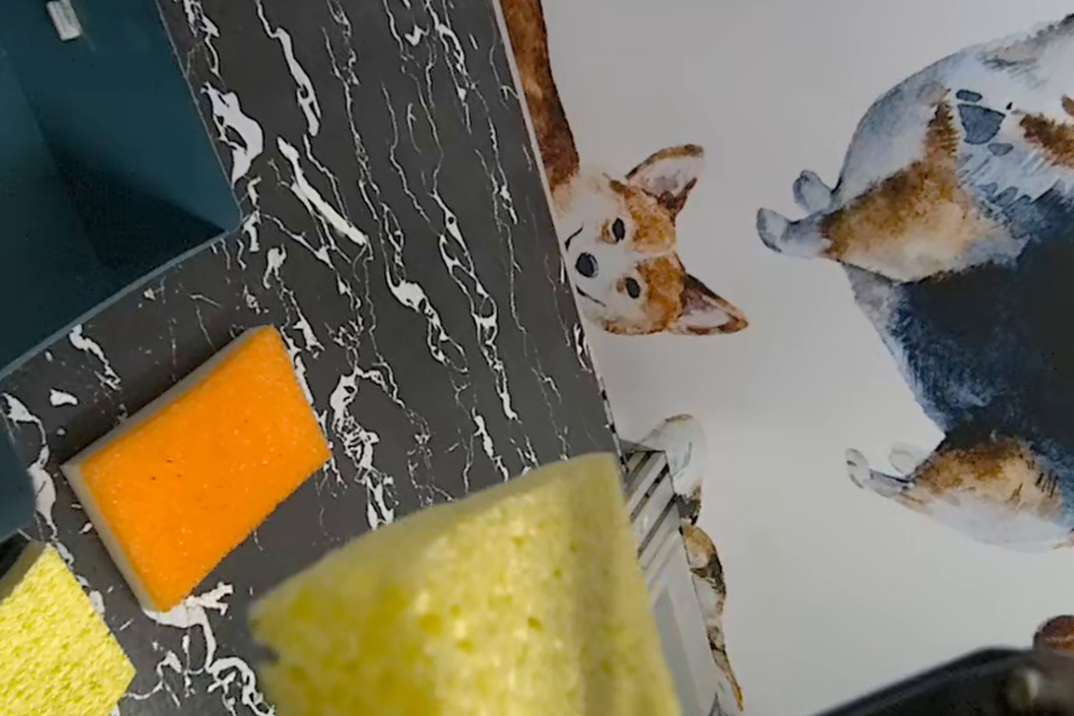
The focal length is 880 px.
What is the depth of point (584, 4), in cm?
65.6
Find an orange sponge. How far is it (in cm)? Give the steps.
Pixel: (202, 464)
Edge pixels: (105, 545), (307, 398)
Size in pixels = √((307 − 105)² + (545 − 398)²) = 250 px
Real size ≈ 11.3 cm
Distance = focal length × real size / size in pixels = 880 × 11.3 / 250 = 39.8 cm
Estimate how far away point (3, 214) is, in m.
0.334
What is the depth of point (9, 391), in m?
0.339
